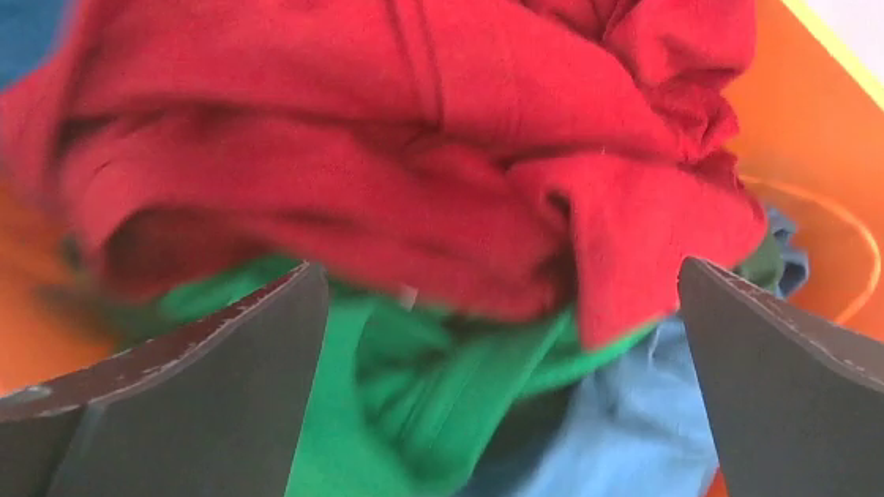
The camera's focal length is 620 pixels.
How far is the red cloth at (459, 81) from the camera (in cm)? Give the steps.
Real size ≈ 24.2 cm
Endpoints: (22, 81), (728, 81)
Size in the image = 728 − 22 = 706 px
Distance from the camera = focal length × real size ÷ size in the image = 620 × 24.2 ÷ 706 = 21.3 cm
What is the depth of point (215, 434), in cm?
9.4
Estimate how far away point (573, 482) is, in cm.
20.8
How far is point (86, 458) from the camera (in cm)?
6.6
